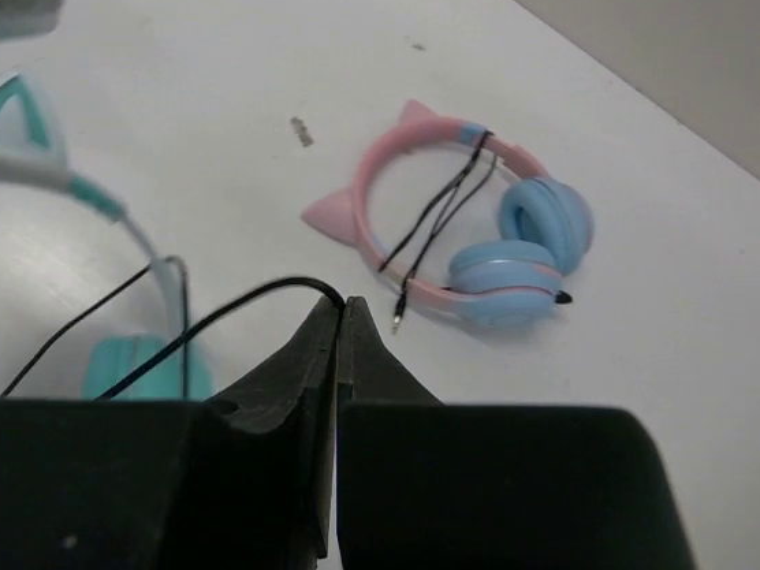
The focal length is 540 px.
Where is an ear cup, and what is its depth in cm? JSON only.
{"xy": [540, 212], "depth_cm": 43.4}
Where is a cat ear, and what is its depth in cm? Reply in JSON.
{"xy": [10, 119], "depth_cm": 23.9}
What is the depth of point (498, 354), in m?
0.454
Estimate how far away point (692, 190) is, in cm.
57.9
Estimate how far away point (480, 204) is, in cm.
50.1
